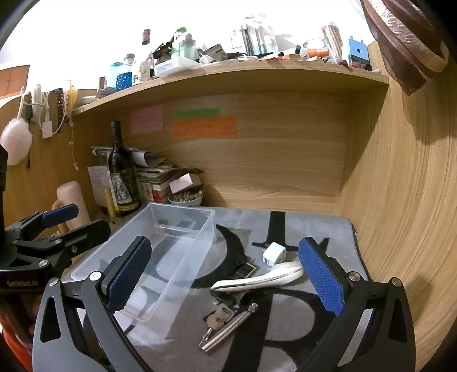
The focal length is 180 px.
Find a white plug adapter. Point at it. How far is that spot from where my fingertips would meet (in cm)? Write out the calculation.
Where the fingertips would meet: at (225, 238), depth ≈ 12.9 cm
White plug adapter: at (275, 253), depth ≈ 29.2 cm
Forward = object depth − fingertip depth = 29.2 − 12.9 = 16.3 cm
Right of the fingertips ≈ 9.1 cm
Down from the fingertips ≈ 7.7 cm
Straight-line distance = √(forward² + right² + down²) = √(16.3² + 9.1² + 7.7²) = 20.2 cm
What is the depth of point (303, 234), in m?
0.375
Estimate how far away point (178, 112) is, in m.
0.495
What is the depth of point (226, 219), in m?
0.455
